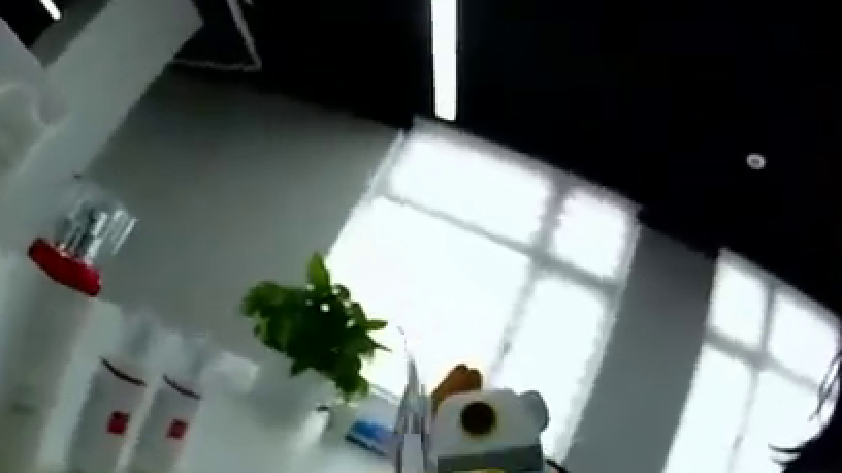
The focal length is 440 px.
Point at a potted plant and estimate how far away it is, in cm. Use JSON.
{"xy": [314, 325], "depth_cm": 102.6}
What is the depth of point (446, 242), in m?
2.729
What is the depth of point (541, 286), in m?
2.586
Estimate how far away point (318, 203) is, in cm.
284.4
